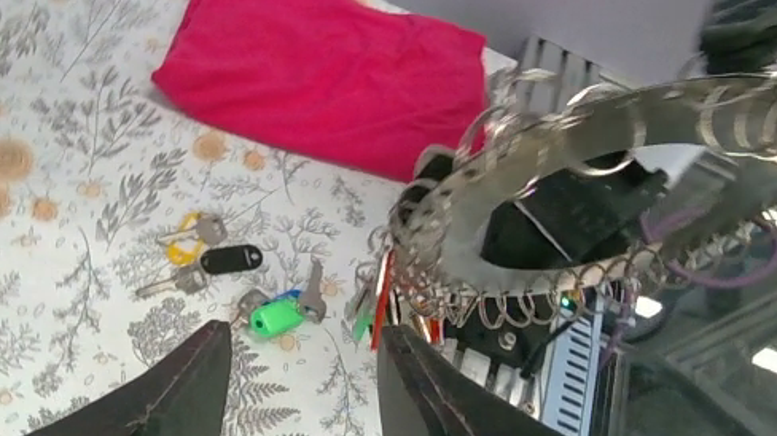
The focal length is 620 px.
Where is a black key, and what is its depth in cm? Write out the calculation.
Location: (222, 260)
Endpoints: (199, 262), (261, 256)
Apparent size = √((261 - 199)² + (262 - 256)²) = 62 px
Real size ≈ 4.8 cm
Depth = focal length · real size / apparent size = 620 · 4.8 / 62 = 48.0 cm
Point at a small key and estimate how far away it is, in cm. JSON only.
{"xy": [190, 279], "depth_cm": 46.6}
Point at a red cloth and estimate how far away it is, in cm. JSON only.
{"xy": [277, 61], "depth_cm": 57.5}
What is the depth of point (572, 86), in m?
0.688
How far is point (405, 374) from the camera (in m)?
0.115
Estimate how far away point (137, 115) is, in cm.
53.0
